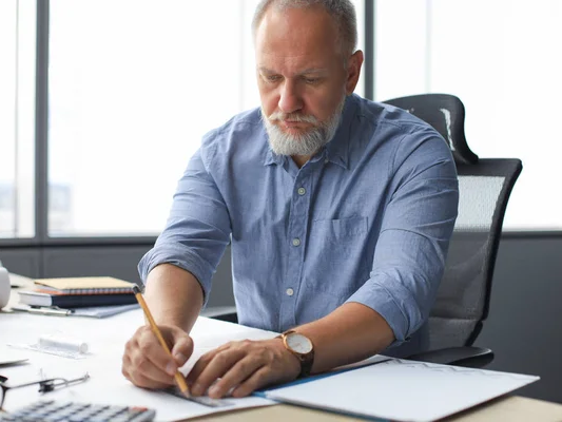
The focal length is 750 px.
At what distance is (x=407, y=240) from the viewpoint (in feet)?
4.72

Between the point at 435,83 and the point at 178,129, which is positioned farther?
the point at 435,83

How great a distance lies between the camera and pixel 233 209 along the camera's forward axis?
5.89ft

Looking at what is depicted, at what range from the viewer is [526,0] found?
13.3ft

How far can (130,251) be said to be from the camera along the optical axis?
298 centimetres

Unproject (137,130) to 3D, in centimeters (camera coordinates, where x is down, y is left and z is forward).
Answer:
(-34, 60, 314)

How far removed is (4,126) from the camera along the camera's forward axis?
2896 mm

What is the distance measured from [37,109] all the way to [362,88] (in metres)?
1.57

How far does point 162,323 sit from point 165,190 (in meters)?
1.93

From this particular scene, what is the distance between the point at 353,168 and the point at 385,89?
2.13m

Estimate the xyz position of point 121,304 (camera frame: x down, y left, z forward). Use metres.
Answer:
(0.23, 0.38, 1.82)

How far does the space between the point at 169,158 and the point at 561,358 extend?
7.79 feet

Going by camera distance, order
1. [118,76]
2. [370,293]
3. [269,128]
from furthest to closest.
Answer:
[118,76], [269,128], [370,293]

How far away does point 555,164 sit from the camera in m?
4.18

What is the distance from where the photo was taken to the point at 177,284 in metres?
1.52

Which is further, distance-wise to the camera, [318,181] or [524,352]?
[524,352]

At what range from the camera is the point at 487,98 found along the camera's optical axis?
3.97 meters

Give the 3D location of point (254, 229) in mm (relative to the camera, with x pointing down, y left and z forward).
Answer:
(43, 62, 1770)

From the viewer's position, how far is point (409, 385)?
1.03 meters

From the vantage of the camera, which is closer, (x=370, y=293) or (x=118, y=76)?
(x=370, y=293)

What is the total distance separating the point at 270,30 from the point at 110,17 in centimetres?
168

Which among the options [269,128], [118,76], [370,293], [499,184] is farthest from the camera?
[118,76]

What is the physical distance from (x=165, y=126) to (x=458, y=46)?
1660 millimetres
